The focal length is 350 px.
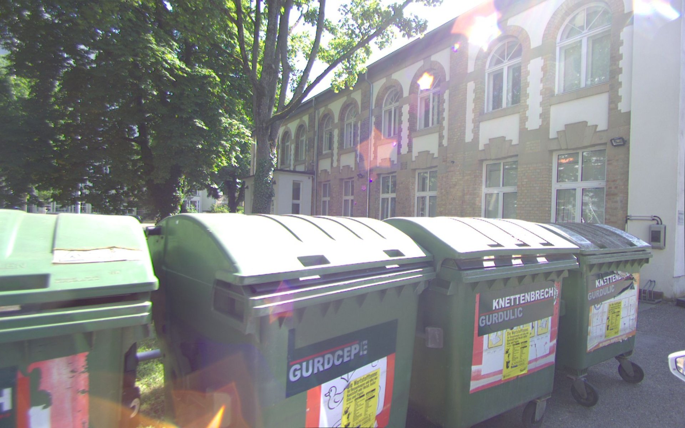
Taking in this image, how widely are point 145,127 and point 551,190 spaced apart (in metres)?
16.6

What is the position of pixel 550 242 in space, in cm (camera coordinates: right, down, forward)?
(140, 17, 239)

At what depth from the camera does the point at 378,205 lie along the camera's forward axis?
49.9ft

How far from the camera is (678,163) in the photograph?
7283 millimetres

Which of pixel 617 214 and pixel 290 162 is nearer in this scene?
pixel 617 214

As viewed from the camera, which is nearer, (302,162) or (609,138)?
(609,138)

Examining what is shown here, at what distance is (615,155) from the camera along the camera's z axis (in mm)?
7908

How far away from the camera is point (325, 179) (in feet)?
61.6

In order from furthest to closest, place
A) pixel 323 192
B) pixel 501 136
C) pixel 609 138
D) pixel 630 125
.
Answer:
pixel 323 192 > pixel 501 136 > pixel 609 138 > pixel 630 125

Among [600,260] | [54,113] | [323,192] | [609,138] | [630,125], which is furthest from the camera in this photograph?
[323,192]

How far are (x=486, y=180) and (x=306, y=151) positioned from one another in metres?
11.2

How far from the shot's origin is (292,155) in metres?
21.6

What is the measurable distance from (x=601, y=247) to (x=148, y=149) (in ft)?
54.4

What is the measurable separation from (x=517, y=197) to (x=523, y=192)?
0.20 meters

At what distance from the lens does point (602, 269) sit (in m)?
3.03

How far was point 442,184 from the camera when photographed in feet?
39.4

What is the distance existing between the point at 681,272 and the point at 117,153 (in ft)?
55.2

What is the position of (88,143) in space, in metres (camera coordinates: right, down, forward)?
(-9.80, -2.68, 13.42)

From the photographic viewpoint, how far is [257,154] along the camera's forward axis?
10755mm

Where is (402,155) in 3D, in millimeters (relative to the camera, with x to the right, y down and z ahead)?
(2222, -2271, 13607)

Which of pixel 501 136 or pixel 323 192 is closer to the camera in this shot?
pixel 501 136

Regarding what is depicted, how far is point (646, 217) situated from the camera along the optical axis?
7348 millimetres

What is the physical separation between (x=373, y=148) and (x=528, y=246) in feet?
43.3
